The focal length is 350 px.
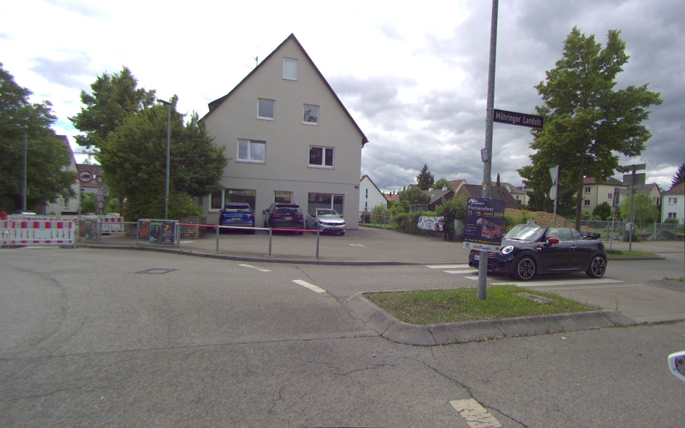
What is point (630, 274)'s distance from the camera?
32.3 feet

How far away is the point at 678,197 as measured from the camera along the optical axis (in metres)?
66.8

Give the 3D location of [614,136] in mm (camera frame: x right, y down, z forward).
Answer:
(11552, -3282, 15041)

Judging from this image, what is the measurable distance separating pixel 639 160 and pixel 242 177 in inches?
839

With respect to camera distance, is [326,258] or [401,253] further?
[401,253]

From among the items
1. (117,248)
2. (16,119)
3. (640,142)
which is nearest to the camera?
(117,248)

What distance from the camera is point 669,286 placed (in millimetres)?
8107

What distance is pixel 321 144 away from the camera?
2440 cm

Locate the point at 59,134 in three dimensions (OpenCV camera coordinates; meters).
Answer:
(-42.20, -11.60, 51.88)

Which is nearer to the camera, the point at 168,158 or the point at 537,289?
the point at 537,289

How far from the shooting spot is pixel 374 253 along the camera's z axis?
12.5 meters

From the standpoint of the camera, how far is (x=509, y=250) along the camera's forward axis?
8.97 m

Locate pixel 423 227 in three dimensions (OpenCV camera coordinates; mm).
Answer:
(4834, 630, 21669)

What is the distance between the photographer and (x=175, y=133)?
18467mm

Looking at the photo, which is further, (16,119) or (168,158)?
(16,119)

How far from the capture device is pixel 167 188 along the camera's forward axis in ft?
55.7

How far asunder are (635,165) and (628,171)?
0.38 m

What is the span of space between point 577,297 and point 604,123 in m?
11.1

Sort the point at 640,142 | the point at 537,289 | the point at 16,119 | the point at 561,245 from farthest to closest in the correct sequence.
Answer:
the point at 16,119 → the point at 640,142 → the point at 561,245 → the point at 537,289

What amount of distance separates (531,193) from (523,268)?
80.2m

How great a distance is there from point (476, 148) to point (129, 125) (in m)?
17.0

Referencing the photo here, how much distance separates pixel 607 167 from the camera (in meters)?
16.2

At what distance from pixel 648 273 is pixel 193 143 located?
63.3 ft
